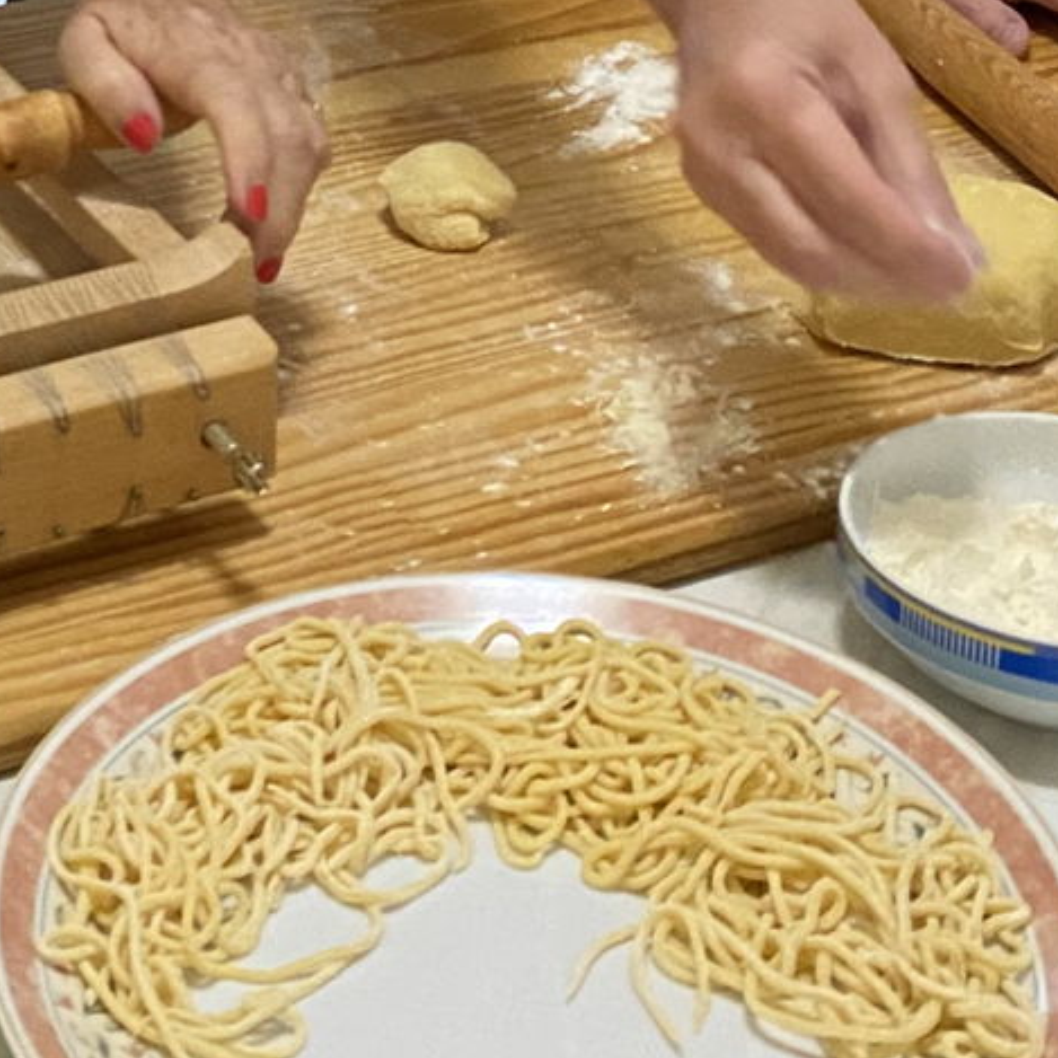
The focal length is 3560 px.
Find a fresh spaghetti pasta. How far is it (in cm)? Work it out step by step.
Pixel: (544, 774)
Endpoints: (71, 808), (1025, 910)
Apparent size = sqrt((1025 - 71)**2 + (910 - 808)**2) = 959 px
Physical size ~ 27.6 cm
Depth = focal length * physical size / apparent size = 3560 * 27.6 / 959 = 102.5 cm
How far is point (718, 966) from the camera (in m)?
0.993
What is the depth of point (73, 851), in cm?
100.3
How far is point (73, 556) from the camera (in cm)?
116.2
